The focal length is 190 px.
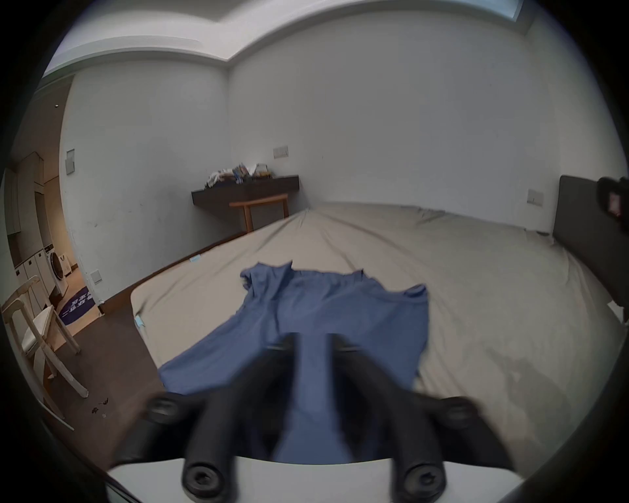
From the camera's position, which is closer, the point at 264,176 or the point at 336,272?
the point at 336,272

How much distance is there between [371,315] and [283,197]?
1171mm

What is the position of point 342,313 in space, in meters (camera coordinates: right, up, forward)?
(0.050, -0.111, 0.329)

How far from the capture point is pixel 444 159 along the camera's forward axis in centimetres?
98.4

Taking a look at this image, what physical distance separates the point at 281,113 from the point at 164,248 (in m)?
1.713

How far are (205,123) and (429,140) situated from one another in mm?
2156

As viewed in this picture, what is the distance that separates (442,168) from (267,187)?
129.0 centimetres

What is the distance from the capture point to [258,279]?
0.429 metres

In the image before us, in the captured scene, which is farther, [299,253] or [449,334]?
[299,253]

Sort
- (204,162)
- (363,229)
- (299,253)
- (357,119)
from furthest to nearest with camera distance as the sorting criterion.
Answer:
(204,162)
(357,119)
(363,229)
(299,253)

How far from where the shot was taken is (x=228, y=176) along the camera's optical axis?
1368 millimetres

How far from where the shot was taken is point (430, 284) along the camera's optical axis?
40.3 cm

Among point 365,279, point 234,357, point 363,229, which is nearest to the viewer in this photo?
point 234,357

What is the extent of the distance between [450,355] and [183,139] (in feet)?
7.648

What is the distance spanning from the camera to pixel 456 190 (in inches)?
40.20

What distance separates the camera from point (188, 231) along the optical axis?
1.646 metres

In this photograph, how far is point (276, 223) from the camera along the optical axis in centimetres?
100.9

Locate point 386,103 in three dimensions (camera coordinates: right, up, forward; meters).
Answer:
(0.520, 1.084, 1.004)

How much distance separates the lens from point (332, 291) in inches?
15.71

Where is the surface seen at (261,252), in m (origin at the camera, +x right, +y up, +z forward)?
(-0.194, 0.001, 0.655)

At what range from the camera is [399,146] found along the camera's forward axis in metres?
1.109

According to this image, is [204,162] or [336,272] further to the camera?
[204,162]

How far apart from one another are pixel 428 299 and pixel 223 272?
560mm
